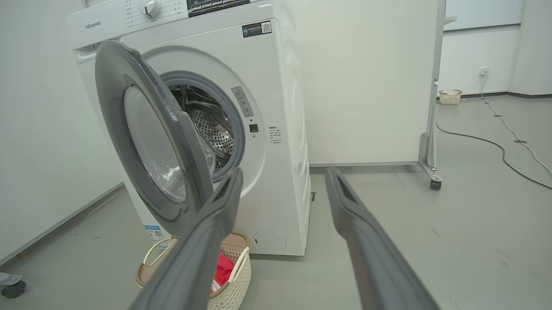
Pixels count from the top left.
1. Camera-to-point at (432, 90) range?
84.7 centimetres.
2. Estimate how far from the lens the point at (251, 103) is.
49.0 centimetres.
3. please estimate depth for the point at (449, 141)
133.0 centimetres.
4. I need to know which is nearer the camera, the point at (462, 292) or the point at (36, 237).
The point at (462, 292).
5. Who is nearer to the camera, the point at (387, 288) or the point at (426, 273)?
The point at (387, 288).
